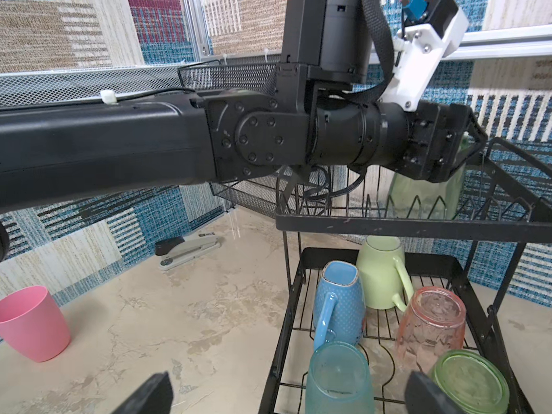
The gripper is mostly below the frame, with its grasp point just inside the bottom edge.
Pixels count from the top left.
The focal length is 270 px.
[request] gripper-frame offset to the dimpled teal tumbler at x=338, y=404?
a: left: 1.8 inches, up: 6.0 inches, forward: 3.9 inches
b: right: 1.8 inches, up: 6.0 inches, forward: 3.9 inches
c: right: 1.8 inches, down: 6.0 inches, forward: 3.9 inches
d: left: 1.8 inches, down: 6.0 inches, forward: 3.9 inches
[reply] c
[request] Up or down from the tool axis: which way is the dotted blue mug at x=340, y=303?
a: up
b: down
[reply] b
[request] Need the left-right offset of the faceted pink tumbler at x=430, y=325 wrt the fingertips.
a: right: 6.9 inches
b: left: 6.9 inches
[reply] a
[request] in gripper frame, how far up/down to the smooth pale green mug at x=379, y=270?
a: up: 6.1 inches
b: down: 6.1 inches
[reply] b
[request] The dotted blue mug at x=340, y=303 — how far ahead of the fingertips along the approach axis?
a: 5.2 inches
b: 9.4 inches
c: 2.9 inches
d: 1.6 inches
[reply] b
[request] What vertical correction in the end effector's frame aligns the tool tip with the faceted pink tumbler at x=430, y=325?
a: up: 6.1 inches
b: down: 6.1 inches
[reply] b
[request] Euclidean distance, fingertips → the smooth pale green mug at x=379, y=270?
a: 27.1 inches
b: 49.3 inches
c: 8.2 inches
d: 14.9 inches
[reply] d
